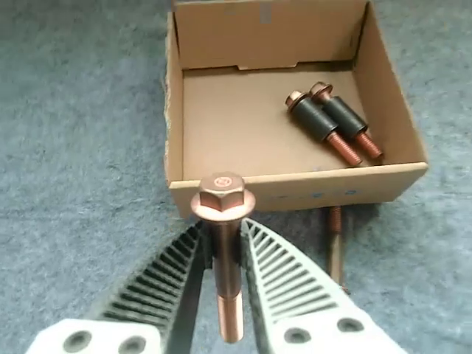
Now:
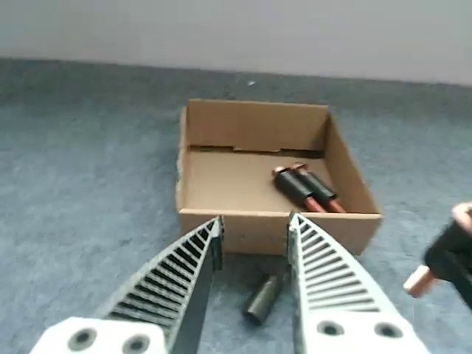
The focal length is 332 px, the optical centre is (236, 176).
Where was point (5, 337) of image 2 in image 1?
[3, 335]
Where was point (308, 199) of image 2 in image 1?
[332, 135]
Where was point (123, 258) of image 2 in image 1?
[118, 231]
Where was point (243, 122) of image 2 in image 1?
[245, 33]
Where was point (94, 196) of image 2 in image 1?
[72, 154]
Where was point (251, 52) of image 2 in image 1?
out of view
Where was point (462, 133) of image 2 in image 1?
out of view
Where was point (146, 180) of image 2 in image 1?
[131, 125]
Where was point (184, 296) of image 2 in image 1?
on the gripper
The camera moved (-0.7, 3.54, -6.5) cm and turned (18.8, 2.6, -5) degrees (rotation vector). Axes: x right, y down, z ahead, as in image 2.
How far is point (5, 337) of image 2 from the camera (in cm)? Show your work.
Same point in image 1: (3, 335)
Lens distortion: small
Corrected for the turn = (3, 335) rotated by (-18.8, -2.6, 5) degrees = (-107, 481)
Parallax in y = 481 - 337 = 144 px
Pixels from centre = 481 - 176 = 305 px
Depth = (focal length * move down - pixels from centre * move ahead) / parallax = (332 * 3.54 - 305 * (-6.5)) / 144 = (1175.28 - (-1982.5)) / 144 = 3157.78 / 144 = 21.9 cm
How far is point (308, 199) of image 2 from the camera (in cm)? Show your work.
Same point in image 1: (332, 135)
Lens distortion: small
Corrected for the turn = (332, 135) rotated by (-18.8, -2.6, 5) degrees = (316, 253)
Parallax in y = 253 - 199 = 54 px
Pixels from centre = 253 - 176 = 77 px
Depth = (focal length * move down - pixels from centre * move ahead) / parallax = (332 * 3.54 - 77 * (-6.5)) / 54 = (1175.28 - (-500.5)) / 54 = 1675.78 / 54 = 31.0 cm
